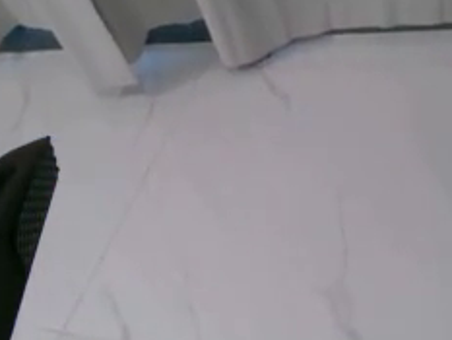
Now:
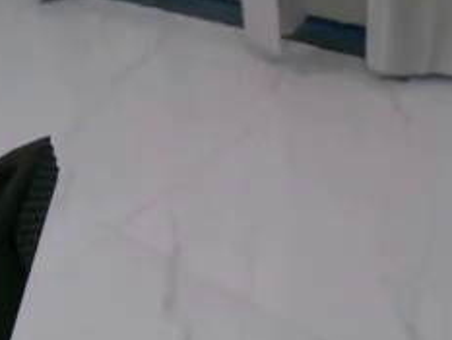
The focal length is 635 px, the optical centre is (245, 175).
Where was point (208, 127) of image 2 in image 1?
[106, 180]
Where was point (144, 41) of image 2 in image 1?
[10, 100]
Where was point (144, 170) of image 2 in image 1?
[65, 253]
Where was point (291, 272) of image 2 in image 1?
[234, 315]
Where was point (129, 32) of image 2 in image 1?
out of view
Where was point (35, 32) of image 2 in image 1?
out of view
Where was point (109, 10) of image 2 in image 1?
out of view
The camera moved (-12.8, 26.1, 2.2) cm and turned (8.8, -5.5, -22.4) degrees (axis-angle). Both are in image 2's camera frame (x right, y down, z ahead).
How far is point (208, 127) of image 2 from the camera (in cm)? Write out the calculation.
Same point in image 1: (106, 180)
Lens distortion: small
Corrected for the turn = (106, 180) rotated by (-8.8, 5.5, 22.4) degrees = (156, 234)
Parallax in y = 234 - 127 = 107 px
Pixels from centre = 234 - 175 = 59 px
Depth = (focal length * move down - pixels from centre * move ahead) / parallax = (635 * 26.1 - 59 * 2.2) / 107 = (16573.5 - 129.8) / 107 = 16443.7 / 107 = 153.7 cm
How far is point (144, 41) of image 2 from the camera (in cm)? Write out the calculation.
Same point in image 1: (10, 100)
Lens distortion: small
Corrected for the turn = (10, 100) rotated by (-8.8, 5.5, 22.4) degrees = (104, 128)
Parallax in y = 128 - 41 = 87 px
Pixels from centre = 128 - 175 = -47 px
Depth = (focal length * move down - pixels from centre * move ahead) / parallax = (635 * 26.1 - (-47) * 2.2) / 87 = (16573.5 - (-103.4)) / 87 = 16676.9 / 87 = 191.7 cm
